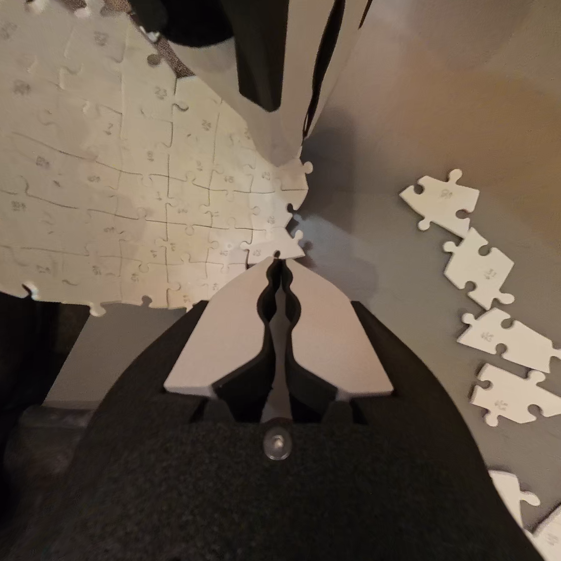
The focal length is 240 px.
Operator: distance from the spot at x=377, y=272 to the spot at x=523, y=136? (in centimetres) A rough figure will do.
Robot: That's roughly 10cm.
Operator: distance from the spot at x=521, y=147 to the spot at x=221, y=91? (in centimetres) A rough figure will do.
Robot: That's roughly 15cm.
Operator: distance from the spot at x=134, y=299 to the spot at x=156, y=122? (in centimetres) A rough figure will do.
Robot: That's roughly 9cm.
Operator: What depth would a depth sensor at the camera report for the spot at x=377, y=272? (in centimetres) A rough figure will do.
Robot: Depth: 14cm.
